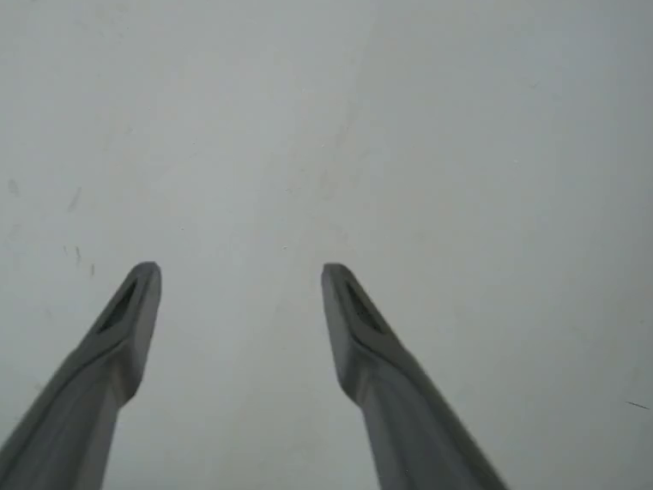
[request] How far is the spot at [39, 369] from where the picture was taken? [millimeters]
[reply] 410
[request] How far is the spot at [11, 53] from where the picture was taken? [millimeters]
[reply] 330
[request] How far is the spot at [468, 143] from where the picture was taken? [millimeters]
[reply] 433
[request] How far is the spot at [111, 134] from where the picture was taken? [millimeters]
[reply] 365
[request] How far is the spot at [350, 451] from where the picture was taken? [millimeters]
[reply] 502
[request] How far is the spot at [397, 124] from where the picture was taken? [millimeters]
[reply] 415
